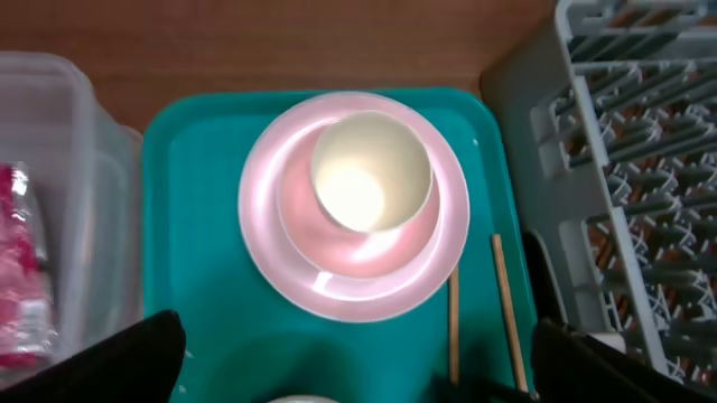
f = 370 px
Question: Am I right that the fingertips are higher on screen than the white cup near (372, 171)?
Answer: No.

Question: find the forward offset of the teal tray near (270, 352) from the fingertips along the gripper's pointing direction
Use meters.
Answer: Roughly 0.128 m.

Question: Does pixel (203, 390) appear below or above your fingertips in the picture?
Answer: Below.

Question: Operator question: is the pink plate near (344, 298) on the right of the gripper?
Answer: No.

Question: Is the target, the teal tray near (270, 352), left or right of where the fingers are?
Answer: Left.

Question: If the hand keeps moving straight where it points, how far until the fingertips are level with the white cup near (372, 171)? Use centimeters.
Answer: Roughly 13.5 cm.

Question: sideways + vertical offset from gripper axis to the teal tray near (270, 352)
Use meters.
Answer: Left by 0.068 m, down by 0.152 m.

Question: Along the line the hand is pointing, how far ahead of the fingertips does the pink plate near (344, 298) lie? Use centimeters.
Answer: Roughly 14.4 cm.

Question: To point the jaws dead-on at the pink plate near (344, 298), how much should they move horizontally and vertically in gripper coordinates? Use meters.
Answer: Left by 0.011 m, down by 0.114 m.

